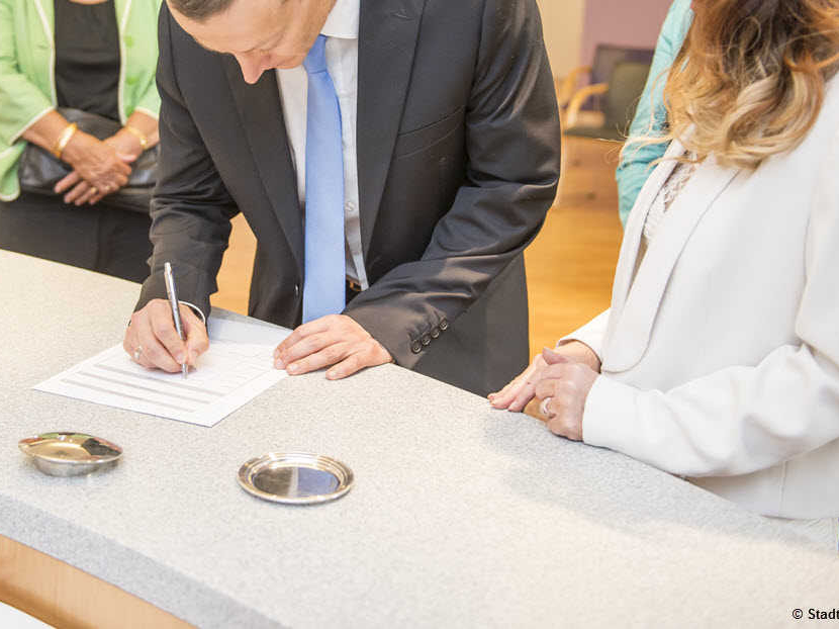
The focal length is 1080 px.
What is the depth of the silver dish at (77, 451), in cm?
123.3
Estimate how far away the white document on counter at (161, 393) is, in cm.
148.9
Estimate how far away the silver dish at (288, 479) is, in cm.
120.7
